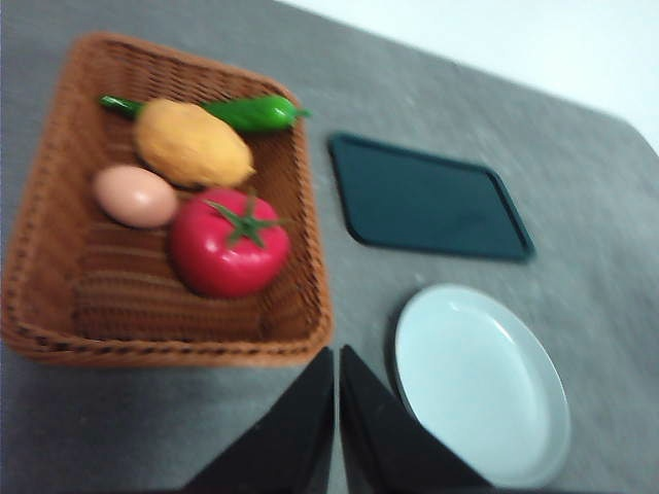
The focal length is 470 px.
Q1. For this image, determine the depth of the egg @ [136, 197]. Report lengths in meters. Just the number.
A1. 0.337

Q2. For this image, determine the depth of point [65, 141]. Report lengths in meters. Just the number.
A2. 0.325

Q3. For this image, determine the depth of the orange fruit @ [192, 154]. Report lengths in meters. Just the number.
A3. 0.364

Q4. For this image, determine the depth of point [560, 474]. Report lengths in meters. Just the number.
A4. 0.421

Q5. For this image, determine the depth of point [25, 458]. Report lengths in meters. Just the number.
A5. 0.262

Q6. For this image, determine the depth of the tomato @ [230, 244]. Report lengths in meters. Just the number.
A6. 0.311

